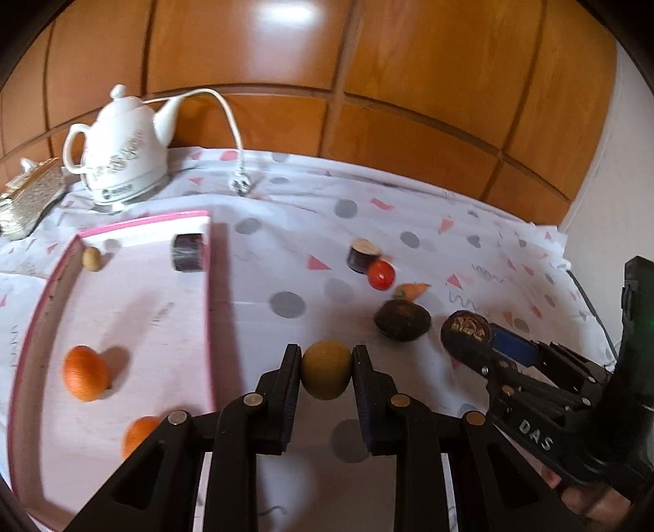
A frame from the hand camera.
measured depth of the surface at [435, 300] (cm): 25.5
point-to-point distance the surface at [352, 239]–the surface at [506, 347] (cm): 20.8
est. distance the surface at [435, 300] to the surface at [409, 352] (cm): 8.3
range to the surface at [352, 239] (cm): 29.9
viewer distance to the surface at [506, 347] (cm): 15.7
